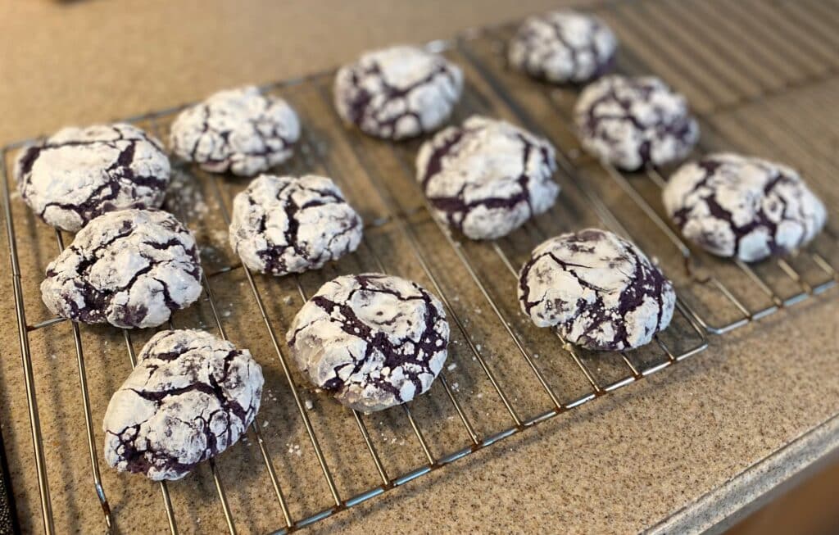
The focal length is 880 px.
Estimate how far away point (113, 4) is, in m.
0.428
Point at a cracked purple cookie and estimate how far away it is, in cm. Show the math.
Position in the image: (742, 207)
Opposite edges: (664, 192), (825, 220)
Size in the image = sqrt((825 - 664)^2 + (220 - 192)^2) = 163 px
Physical size: about 6.3 cm
Depth = focal length * physical size / size in the image = 880 * 6.3 / 163 = 34.0 cm
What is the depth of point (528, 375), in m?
0.303
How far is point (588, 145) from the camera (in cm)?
37.2
